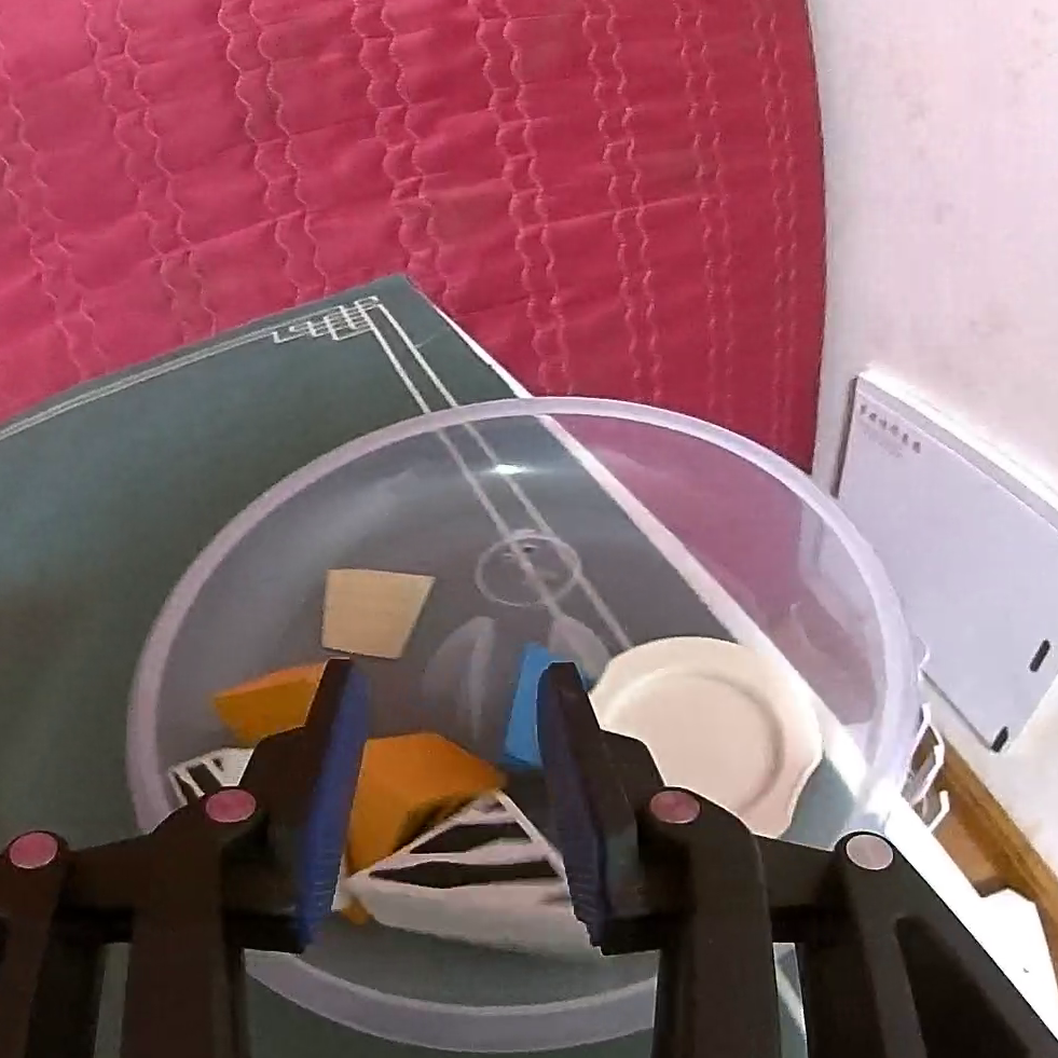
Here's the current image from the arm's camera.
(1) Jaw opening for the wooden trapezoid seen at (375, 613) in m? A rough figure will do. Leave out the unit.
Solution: 0.03
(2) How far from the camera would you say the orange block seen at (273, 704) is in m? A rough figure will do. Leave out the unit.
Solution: 0.17
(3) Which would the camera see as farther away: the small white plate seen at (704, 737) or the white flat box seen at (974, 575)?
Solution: white flat box
